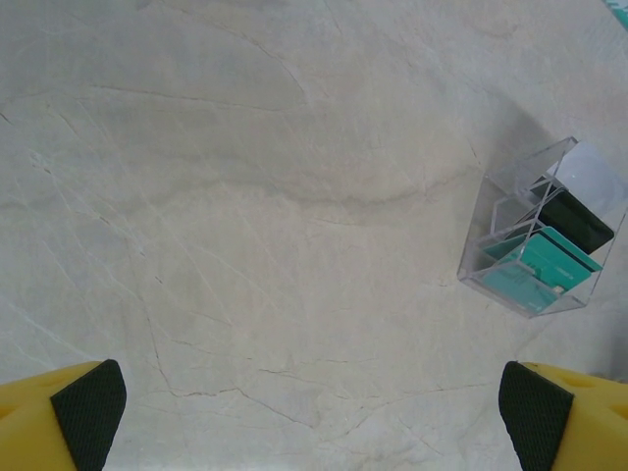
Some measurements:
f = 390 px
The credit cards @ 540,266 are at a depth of 30.3 cm.
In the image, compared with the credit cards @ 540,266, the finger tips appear lower.
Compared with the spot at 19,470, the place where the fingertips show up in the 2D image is higher.
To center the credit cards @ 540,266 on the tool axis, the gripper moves 18.3 cm to the right and 8.1 cm down.
